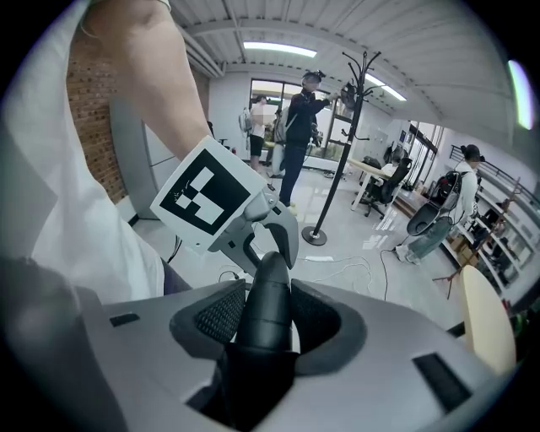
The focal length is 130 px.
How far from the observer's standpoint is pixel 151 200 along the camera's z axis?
1.093 metres

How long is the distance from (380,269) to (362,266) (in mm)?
248

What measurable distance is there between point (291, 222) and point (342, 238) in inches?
59.10

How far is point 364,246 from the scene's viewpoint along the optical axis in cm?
129.1

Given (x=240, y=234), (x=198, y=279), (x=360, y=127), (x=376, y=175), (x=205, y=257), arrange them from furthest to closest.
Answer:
(x=360, y=127) → (x=376, y=175) → (x=205, y=257) → (x=198, y=279) → (x=240, y=234)

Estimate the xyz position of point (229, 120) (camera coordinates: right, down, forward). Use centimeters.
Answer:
(-112.0, -280.4, 303.5)

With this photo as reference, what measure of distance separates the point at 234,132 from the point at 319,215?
3.359 m

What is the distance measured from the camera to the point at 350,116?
3.131m

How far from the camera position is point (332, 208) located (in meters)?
1.929

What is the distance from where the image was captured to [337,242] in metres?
1.320

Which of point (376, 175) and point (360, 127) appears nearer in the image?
point (376, 175)

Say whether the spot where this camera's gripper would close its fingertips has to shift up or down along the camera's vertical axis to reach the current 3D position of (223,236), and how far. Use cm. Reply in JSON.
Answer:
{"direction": "up", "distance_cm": 3.2}

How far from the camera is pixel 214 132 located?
10.364 ft

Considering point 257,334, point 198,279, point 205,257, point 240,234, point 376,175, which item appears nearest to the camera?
point 257,334

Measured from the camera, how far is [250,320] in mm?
80

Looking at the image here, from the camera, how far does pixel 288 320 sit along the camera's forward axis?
8.3 cm

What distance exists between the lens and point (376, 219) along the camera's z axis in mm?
1827

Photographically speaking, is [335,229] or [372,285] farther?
[335,229]

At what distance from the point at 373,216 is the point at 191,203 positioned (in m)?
2.638

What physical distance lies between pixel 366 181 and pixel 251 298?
7.493ft

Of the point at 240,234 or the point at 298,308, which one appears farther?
the point at 240,234

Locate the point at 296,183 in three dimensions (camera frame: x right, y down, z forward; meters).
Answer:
(0.599, -0.748, 2.638)

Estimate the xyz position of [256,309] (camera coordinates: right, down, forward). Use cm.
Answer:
(-0.9, 7.0, 8.6)

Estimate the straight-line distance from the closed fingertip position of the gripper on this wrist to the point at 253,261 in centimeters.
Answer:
6.3

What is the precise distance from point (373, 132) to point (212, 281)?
5222 mm

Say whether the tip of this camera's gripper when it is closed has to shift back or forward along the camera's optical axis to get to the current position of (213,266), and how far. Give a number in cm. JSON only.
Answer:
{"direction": "forward", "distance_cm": 89.2}

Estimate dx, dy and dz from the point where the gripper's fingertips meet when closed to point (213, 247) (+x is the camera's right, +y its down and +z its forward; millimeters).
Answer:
(-58, -19, 35)
